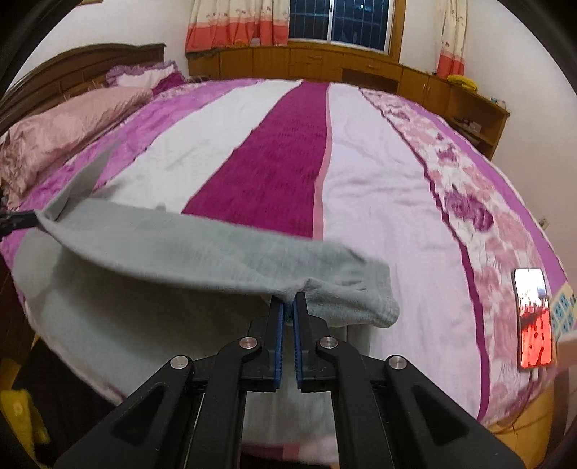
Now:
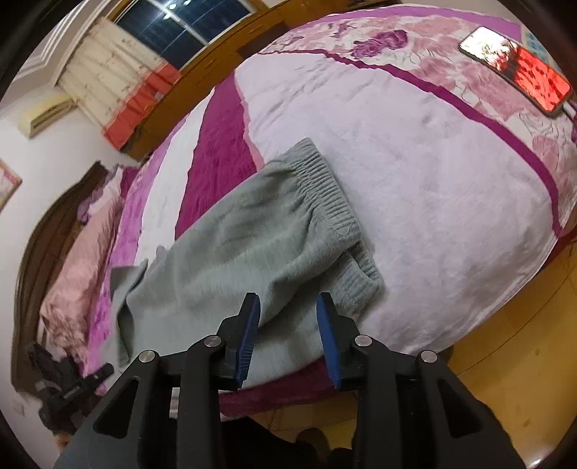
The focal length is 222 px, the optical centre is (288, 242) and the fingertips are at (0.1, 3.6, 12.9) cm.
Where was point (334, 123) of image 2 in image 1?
[401, 265]
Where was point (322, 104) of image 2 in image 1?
[400, 229]
